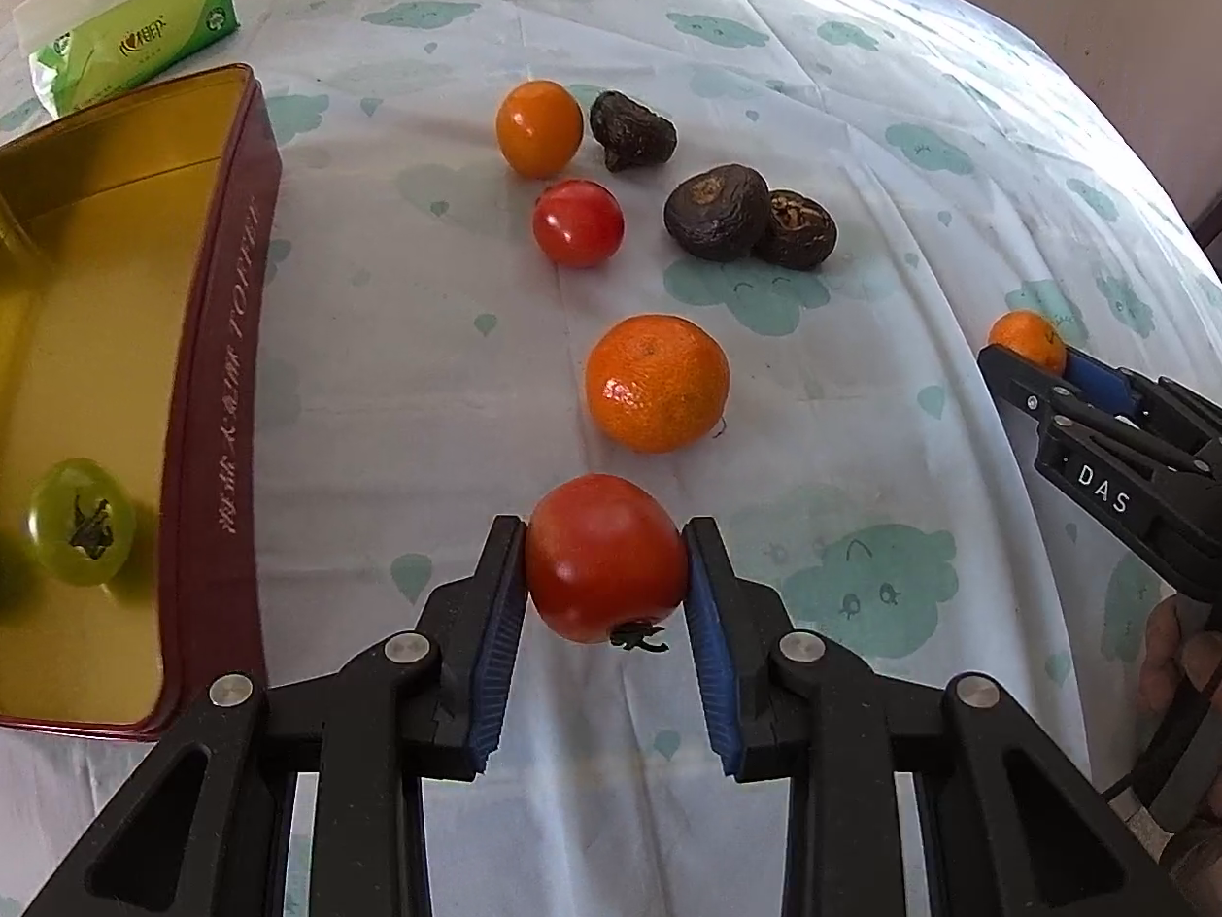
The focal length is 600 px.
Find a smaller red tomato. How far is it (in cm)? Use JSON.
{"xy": [579, 222], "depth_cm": 19.3}
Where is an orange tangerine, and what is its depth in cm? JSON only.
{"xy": [657, 383], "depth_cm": 15.8}
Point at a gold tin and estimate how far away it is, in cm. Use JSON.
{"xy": [218, 344], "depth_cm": 14.1}
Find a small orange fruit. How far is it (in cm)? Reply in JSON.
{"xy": [540, 127], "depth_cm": 20.9}
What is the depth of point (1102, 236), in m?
0.31
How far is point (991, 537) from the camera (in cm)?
17.8
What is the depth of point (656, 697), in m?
0.14
